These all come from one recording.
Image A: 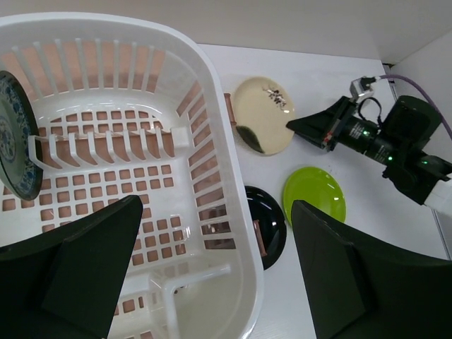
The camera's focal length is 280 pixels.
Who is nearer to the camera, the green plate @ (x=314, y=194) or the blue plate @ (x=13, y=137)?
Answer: The blue plate
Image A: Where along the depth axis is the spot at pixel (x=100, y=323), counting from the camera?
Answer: Roughly 106 mm
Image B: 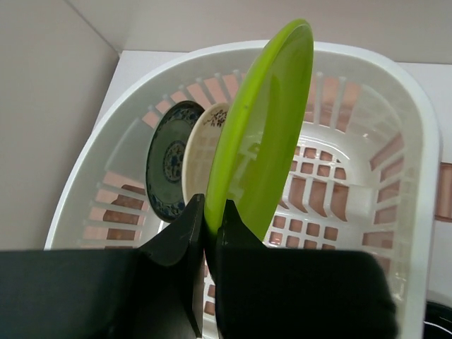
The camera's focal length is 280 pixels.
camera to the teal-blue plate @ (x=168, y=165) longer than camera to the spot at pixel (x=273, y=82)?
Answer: Yes
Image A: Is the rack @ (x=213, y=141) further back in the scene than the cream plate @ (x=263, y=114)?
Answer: No
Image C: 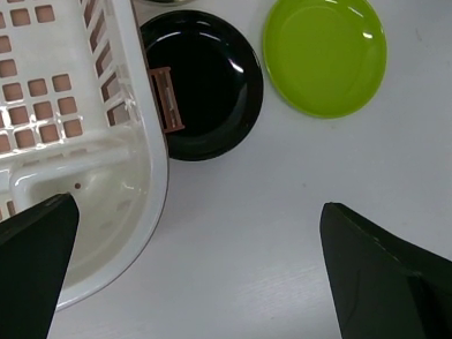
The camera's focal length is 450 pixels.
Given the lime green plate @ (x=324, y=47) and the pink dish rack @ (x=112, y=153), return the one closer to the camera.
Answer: The pink dish rack
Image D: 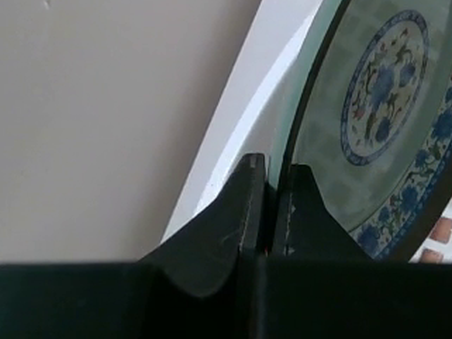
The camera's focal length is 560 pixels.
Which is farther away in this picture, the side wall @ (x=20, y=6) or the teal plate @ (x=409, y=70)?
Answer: The side wall
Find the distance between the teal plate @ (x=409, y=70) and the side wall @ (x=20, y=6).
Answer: Roughly 283 mm
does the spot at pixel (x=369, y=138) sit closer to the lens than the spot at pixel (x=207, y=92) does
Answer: Yes
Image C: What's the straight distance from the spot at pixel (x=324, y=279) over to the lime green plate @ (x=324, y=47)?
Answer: Roughly 259 mm
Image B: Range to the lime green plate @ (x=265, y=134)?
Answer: Roughly 193 mm
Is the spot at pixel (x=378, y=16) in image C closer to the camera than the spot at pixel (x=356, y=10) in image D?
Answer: No
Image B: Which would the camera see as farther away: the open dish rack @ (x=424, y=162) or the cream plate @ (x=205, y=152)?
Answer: The cream plate
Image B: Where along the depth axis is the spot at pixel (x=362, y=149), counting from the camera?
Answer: Roughly 334 mm
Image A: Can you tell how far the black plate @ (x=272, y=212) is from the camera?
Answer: Roughly 508 mm
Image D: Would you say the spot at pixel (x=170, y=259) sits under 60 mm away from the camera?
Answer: No
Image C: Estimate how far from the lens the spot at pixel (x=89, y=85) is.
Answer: Roughly 421 mm
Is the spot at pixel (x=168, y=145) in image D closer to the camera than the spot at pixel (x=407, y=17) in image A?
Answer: Yes
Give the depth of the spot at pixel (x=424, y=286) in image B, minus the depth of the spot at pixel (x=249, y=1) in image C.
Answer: -300 mm
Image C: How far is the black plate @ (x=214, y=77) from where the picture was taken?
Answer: Roughly 461 mm
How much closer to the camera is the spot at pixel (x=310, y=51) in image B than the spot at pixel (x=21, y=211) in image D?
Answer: 249 mm
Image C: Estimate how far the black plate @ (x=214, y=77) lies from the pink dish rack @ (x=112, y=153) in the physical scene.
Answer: Roughly 164 mm
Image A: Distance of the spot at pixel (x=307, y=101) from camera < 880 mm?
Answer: Yes
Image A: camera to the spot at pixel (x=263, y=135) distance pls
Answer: Roughly 543 mm
